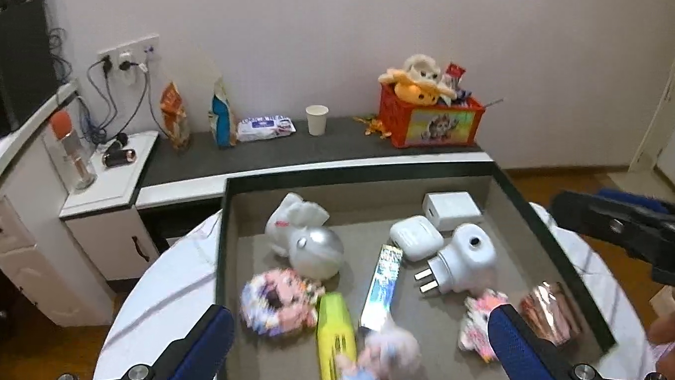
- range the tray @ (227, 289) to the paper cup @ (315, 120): 33.2 in.
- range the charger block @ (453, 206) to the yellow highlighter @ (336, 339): 7.0 in.
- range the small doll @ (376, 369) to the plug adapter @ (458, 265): 4.1 in.
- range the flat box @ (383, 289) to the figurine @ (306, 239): 2.8 in.
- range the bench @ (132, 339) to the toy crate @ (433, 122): 38.2 in.
